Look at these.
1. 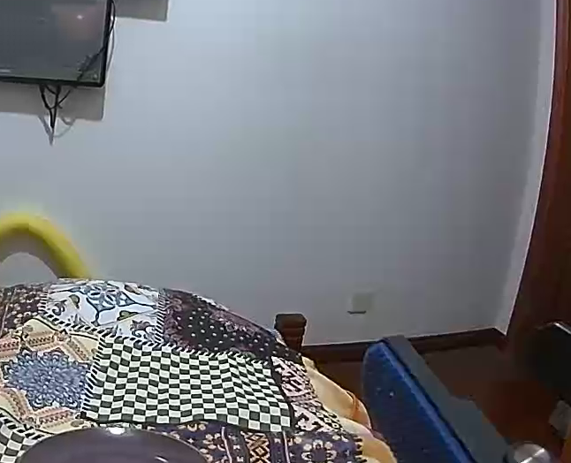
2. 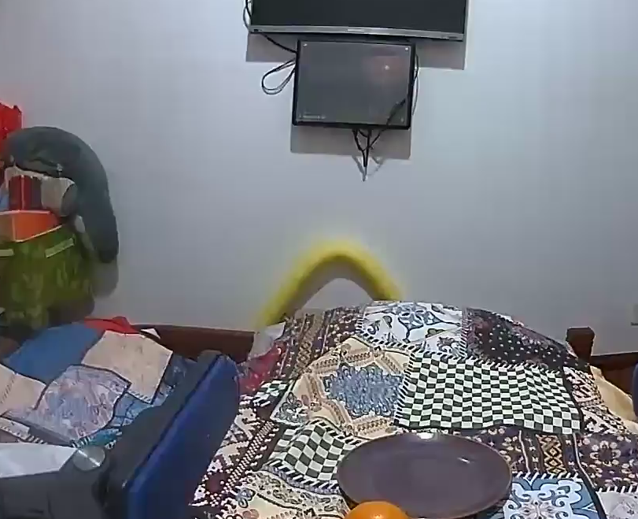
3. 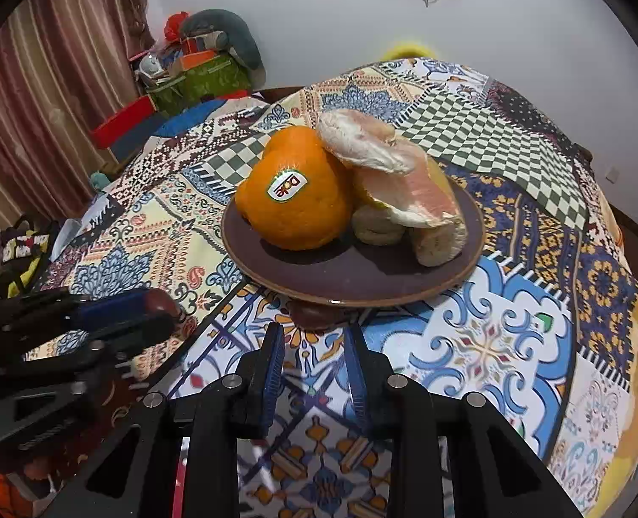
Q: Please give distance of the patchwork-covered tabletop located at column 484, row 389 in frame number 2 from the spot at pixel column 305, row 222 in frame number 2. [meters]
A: 1.10
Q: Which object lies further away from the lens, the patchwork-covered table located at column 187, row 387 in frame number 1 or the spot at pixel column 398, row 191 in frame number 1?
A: spot at pixel column 398, row 191 in frame number 1
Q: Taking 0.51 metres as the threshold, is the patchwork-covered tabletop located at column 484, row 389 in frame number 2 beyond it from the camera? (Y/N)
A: Y.
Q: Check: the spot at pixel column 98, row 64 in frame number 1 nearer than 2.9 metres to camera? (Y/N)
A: Y.
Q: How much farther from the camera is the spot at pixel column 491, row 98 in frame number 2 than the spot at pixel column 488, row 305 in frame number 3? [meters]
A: 1.40
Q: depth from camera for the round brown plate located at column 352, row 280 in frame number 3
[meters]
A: 0.15
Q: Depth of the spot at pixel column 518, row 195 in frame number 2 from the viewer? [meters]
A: 1.61
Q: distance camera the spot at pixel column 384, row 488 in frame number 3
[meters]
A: 0.08
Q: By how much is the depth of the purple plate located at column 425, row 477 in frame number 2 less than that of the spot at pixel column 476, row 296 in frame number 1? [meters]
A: 1.91
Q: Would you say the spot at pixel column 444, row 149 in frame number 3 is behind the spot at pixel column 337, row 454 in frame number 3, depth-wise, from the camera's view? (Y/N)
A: Y.
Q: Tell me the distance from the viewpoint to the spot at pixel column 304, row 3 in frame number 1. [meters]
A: 1.72
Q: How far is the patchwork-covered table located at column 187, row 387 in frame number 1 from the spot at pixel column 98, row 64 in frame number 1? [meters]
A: 1.08
